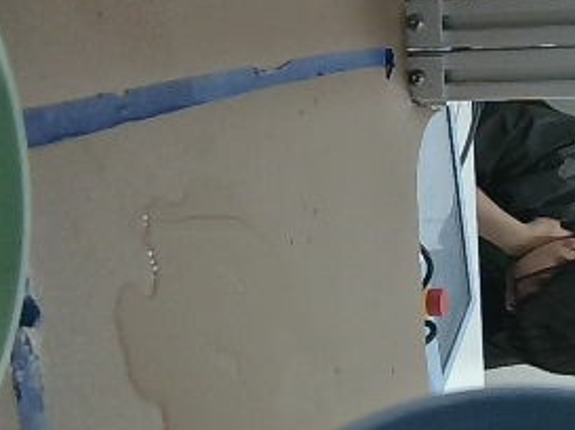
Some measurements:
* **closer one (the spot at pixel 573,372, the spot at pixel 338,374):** spot at pixel 338,374
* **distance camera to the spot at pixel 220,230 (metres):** 0.368
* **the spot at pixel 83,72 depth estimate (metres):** 0.288
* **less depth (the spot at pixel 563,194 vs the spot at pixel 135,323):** spot at pixel 135,323
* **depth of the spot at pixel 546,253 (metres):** 1.456
